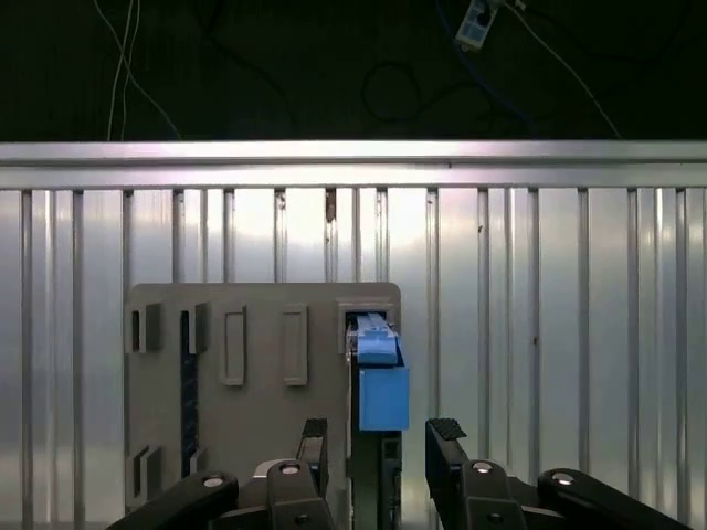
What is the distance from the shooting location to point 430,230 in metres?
0.348

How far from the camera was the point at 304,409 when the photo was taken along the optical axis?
0.334 metres

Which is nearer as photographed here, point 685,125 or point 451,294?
point 451,294

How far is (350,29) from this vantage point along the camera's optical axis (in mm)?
1168

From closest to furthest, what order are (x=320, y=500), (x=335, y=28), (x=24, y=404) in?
(x=320, y=500)
(x=24, y=404)
(x=335, y=28)

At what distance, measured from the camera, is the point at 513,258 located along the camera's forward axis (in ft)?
1.135

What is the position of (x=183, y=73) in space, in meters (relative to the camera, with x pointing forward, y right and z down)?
(1.171, -0.449, -0.529)

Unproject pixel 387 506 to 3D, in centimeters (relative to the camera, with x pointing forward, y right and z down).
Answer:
(18.8, 1.6, 10.2)

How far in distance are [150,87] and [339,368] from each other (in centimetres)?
114.4

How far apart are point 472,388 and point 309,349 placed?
0.131 meters

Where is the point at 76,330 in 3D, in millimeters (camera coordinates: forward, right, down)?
(342, -216, 48)

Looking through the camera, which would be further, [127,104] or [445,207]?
[127,104]

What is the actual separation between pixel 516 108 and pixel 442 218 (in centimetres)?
99.0

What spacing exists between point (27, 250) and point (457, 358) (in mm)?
350

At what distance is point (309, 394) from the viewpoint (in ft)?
1.093

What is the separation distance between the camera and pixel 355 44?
116.9cm

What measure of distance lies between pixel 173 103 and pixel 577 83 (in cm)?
109.0

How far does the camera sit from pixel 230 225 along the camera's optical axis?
347 mm

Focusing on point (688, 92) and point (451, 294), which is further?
point (688, 92)

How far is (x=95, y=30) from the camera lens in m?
1.174

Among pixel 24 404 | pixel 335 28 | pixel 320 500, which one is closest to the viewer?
pixel 320 500

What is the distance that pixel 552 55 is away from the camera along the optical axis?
3.851 feet

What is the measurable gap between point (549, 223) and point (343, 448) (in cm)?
23.8
